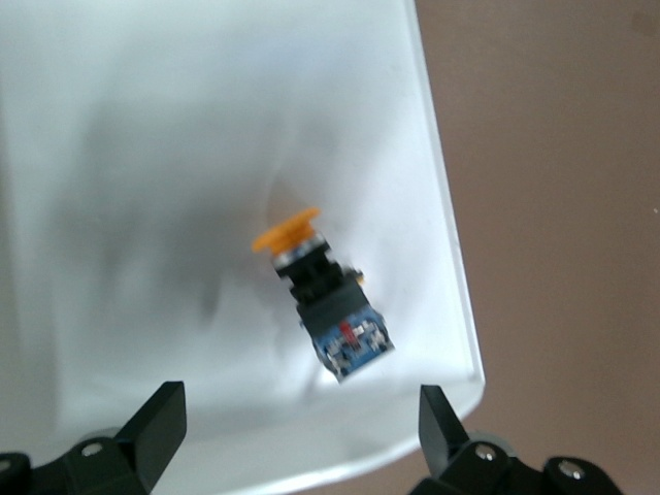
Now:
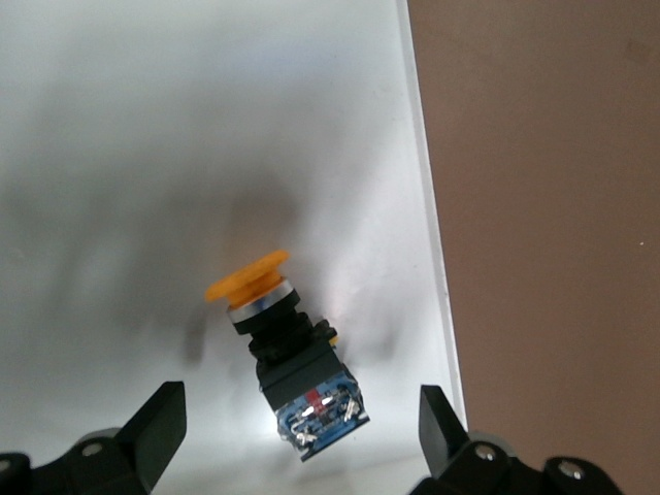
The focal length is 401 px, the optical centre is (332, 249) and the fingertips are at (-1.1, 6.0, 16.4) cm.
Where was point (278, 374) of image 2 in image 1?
[316, 309]
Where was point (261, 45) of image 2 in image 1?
[284, 39]
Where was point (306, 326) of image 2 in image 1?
[337, 269]
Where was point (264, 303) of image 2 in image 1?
[301, 252]
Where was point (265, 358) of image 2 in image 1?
[304, 297]
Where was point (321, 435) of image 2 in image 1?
[354, 362]
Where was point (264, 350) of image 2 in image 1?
[303, 291]
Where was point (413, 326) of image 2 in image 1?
[429, 273]
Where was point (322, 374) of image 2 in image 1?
[352, 309]
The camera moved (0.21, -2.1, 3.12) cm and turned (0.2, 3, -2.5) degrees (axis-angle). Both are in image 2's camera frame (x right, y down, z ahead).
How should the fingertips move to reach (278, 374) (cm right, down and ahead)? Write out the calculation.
Match in image 1: (316, 309)
Lens distortion: small
Corrected for the turn = (316, 309) rotated by (-0.2, -3, 2.5) degrees = (292, 309)
Shift in y = 309 − 374 = -65 px
Pixels from centre = 309 − 249 = 60 px
Depth = (focal length × move down − pixels from centre × move ahead) ÷ shift = (401 × (-2.1) − 60 × 3.12) ÷ (-65) = (-842.1 − 187.2) ÷ (-65) = -1029.3 ÷ (-65) = 15.8 cm
Right of the camera = (x − centre x) × depth ÷ focal length = (278 − 332) × 15.8 ÷ 401 = -2.1 cm
Down from the camera = (y − centre y) × depth ÷ focal length = (374 − 249) × 15.8 ÷ 401 = 4.9 cm
Offset = (right, down, depth) − fingertips = (-2.1, 4.9, 15.8) − (-1.1, 6.0, 16.4) = (-1.0, -1.1, -0.6) cm
Would the fingertips close on that exact spot? maybe
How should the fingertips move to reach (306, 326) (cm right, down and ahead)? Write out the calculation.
Match in image 1: (337, 269)
Lens distortion: small
Corrected for the turn = (337, 269) rotated by (-0.2, -3, 2.5) degrees = (315, 270)
Shift in y = 270 − 326 = -56 px
Pixels from centre = 270 − 249 = 21 px
Depth = (focal length × move down − pixels from centre × move ahead) ÷ shift = (401 × (-2.1) − 21 × 3.12) ÷ (-56) = (-842.1 − 65.52) ÷ (-56) = -907.62 ÷ (-56) = 16.2 cm
Right of the camera = (x − centre x) × depth ÷ focal length = (306 − 332) × 16.2 ÷ 401 = -1.1 cm
Down from the camera = (y − centre y) × depth ÷ focal length = (326 − 249) × 16.2 ÷ 401 = 3.1 cm
Offset = (right, down, depth) − fingertips = (-1.1, 3.1, 16.2) − (-1.1, 6.0, 16.4) = (0.0, -2.9, -0.2) cm
Would the fingertips close on that exact spot? no
